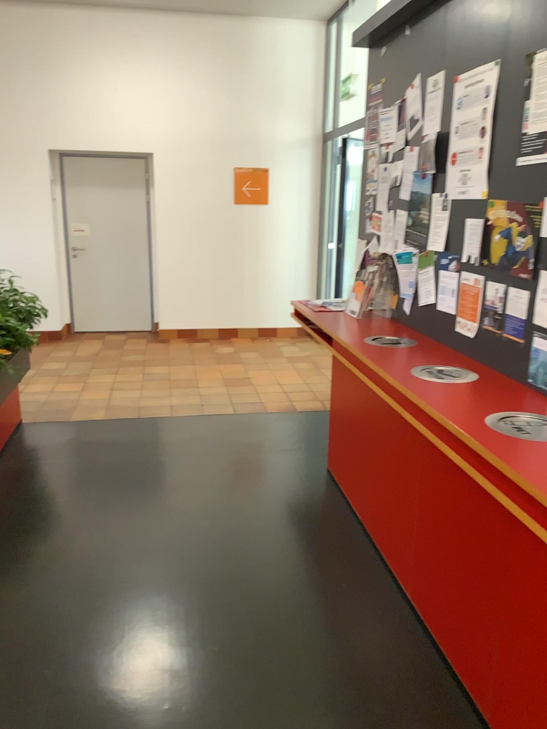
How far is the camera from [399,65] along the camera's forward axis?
3666 mm

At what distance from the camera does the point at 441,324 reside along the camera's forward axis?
10.7 ft

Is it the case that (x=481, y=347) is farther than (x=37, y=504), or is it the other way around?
(x=37, y=504)

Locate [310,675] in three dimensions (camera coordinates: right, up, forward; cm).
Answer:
(13, -112, 213)

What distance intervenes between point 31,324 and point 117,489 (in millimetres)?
1537

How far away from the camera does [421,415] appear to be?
7.43 feet

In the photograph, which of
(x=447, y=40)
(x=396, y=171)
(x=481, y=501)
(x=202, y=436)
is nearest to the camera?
(x=481, y=501)

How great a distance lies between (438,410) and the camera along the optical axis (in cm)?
219

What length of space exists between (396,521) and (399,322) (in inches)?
55.2

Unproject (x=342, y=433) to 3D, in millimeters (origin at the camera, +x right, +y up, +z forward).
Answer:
(374, -411, 3275)

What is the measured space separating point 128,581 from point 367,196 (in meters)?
2.85

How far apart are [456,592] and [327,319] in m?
2.09

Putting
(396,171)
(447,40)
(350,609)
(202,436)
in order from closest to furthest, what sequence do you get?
(350,609) < (447,40) < (396,171) < (202,436)

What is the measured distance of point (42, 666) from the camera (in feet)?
7.01

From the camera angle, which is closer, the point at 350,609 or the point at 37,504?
the point at 350,609

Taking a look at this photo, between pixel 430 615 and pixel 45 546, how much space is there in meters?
1.77

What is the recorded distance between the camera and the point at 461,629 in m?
2.01

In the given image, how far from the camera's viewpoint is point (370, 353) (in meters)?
2.96

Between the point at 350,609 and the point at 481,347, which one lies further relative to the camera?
the point at 481,347

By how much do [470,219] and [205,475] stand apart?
81.1 inches

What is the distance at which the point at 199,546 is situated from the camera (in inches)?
114

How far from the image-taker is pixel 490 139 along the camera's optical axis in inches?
102

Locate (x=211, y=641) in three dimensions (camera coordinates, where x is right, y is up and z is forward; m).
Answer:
(-0.23, -1.07, 2.28)
